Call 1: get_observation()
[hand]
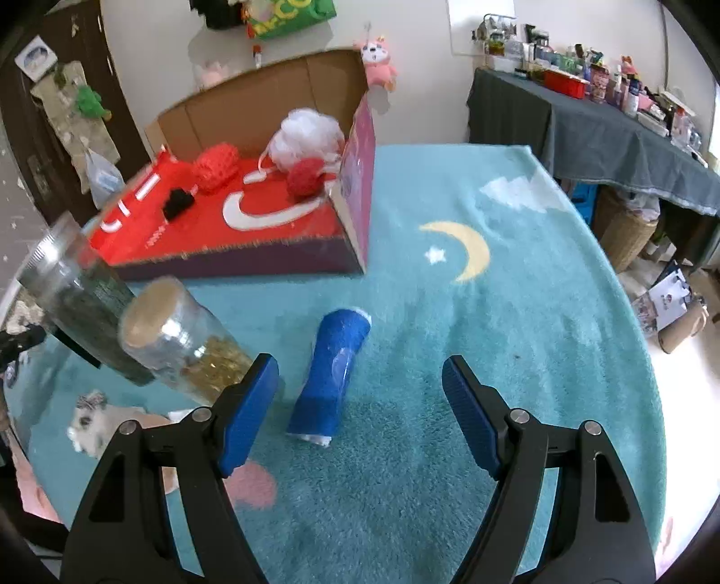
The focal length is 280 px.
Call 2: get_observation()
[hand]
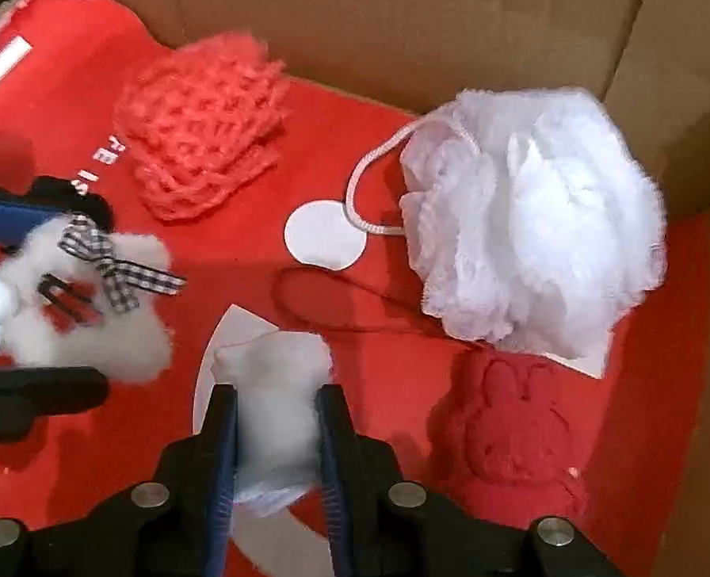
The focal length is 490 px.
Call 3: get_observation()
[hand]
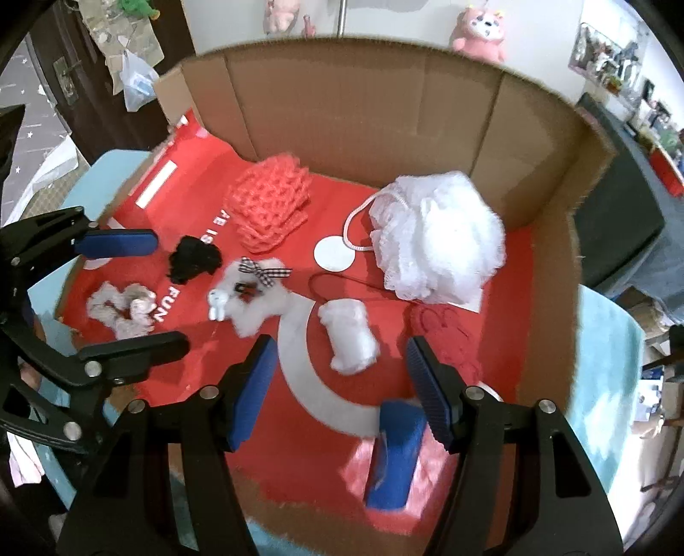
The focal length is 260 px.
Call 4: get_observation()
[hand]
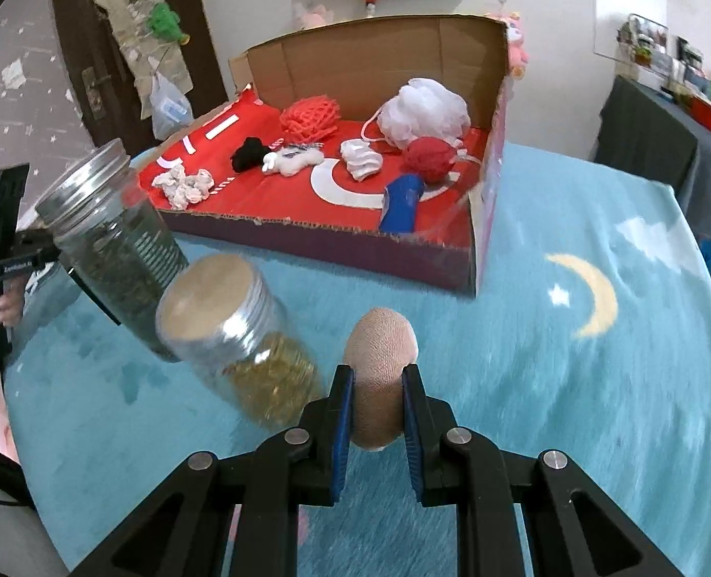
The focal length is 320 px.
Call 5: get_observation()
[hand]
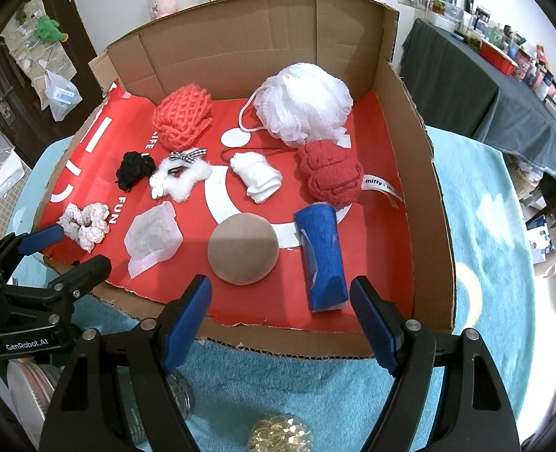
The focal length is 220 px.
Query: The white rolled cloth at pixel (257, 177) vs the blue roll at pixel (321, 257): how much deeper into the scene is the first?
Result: 2.5 cm
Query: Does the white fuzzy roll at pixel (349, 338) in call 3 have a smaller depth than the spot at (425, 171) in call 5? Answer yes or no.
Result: No
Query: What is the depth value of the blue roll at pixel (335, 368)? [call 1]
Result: 13.7 cm
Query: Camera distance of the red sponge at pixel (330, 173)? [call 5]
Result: 15.4 cm
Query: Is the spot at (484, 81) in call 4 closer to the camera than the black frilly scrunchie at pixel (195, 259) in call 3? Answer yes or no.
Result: No
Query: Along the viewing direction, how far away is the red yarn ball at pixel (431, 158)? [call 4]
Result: 21.6 cm
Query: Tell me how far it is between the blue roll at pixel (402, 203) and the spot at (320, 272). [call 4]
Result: 7.0 cm
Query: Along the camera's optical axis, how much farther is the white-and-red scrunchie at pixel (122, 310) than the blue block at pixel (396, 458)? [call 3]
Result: 4.7 cm
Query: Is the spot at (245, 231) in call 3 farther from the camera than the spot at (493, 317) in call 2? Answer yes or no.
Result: Yes
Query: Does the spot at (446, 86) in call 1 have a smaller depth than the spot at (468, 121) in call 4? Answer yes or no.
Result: No
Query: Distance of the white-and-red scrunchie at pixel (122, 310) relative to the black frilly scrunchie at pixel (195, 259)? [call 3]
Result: 8.8 cm
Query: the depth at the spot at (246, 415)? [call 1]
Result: 7.9 cm
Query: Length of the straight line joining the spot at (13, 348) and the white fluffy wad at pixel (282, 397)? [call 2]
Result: 7.6 cm
